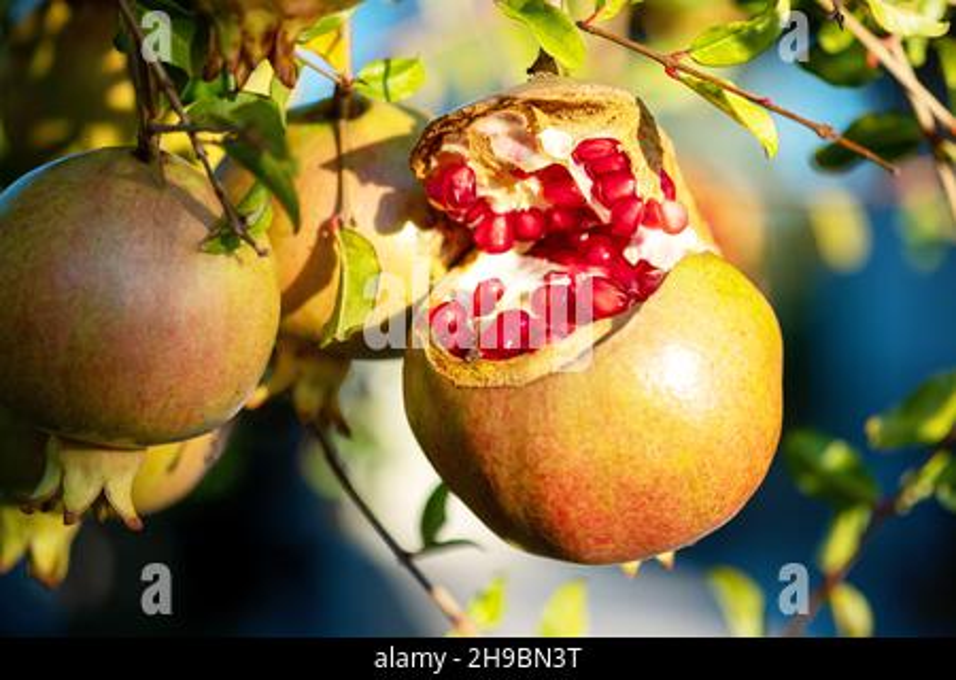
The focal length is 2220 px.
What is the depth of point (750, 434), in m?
0.473
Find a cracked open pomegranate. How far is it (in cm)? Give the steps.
Pixel: (587, 332)
Endpoints: (519, 90), (646, 553)
Size in pixels = √((646 − 519)² + (553 − 90)²) = 480 px
Physical size ≈ 10.4 cm
Depth = focal length × physical size ÷ size in pixels = 2220 × 10.4 ÷ 480 = 48.1 cm
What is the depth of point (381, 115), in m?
0.538
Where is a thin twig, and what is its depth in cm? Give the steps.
Pixel: (736, 90)
Endpoints: (578, 22), (897, 171)
Size in pixels = √((897 − 578)² + (171 − 22)²) = 352 px
Physical size ≈ 7.6 cm
Depth = focal length × physical size ÷ size in pixels = 2220 × 7.6 ÷ 352 = 47.9 cm
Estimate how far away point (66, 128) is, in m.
0.584
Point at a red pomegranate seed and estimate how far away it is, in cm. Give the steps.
Pixel: (451, 328)
Endpoints: (442, 302), (464, 355)
Size in pixels = √((464 − 442)² + (355 − 302)²) = 57 px
Physical size ≈ 1.3 cm
Depth = focal length × physical size ÷ size in pixels = 2220 × 1.3 ÷ 57 = 50.6 cm
